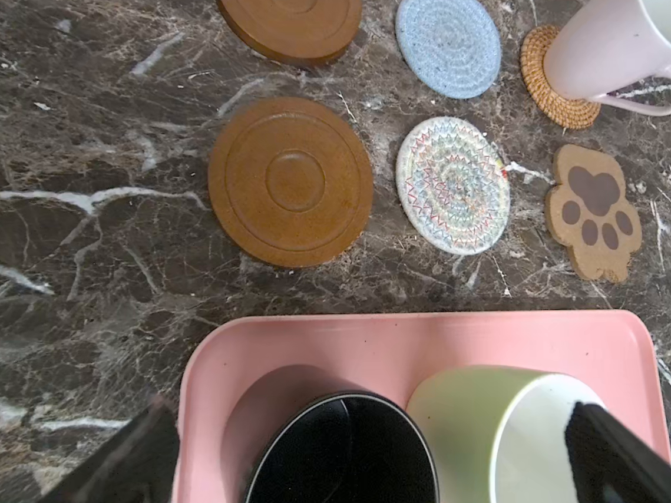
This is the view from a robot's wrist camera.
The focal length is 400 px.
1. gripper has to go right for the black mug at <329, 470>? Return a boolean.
false
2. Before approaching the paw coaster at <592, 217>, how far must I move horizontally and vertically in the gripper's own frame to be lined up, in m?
0.205 to the right; 0.090 down
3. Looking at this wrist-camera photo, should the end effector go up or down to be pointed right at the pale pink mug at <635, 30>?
up
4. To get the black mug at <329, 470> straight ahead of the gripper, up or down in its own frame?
down
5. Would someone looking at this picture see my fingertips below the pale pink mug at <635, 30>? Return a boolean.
true
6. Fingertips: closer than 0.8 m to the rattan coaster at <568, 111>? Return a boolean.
true
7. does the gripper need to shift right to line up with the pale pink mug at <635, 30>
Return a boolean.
true
